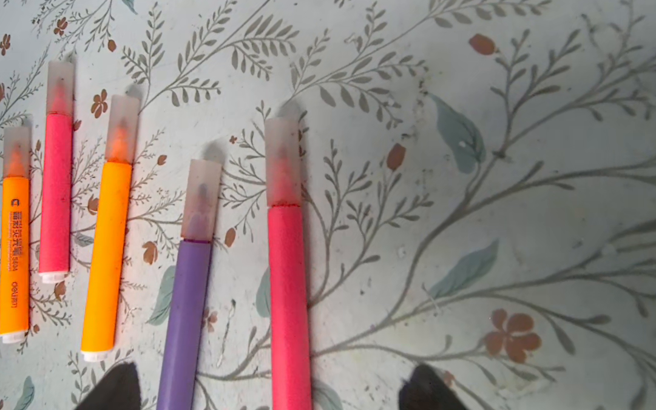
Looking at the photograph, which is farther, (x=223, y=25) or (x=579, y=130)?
(x=223, y=25)

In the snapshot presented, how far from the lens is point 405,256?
0.536ft

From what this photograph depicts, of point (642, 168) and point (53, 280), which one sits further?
point (53, 280)

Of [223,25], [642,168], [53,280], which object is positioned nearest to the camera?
[642,168]

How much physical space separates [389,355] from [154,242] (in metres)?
0.129

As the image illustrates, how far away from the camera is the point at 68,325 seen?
0.231m

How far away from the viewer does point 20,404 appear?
0.241m

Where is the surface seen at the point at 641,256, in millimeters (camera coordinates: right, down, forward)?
(91, 13, 138)

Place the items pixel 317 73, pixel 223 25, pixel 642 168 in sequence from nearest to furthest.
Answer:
pixel 642 168 < pixel 317 73 < pixel 223 25

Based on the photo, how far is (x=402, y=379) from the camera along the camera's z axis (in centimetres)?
16.1

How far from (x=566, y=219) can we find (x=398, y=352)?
0.072 m

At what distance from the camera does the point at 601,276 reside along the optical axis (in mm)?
141

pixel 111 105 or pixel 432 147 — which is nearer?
pixel 432 147

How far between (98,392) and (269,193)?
102 millimetres

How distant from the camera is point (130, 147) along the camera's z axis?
0.217 m

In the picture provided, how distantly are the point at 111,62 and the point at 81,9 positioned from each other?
0.057 m

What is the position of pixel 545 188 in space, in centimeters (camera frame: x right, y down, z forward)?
(7.1, -0.6, 14.8)

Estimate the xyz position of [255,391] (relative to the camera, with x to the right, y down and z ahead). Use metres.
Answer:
(-0.033, 0.075, 0.184)

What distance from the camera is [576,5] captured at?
14.7cm

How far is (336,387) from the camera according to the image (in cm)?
17.0

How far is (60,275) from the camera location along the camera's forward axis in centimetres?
22.9

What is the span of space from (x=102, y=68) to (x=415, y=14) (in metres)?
0.196

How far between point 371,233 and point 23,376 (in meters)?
0.237
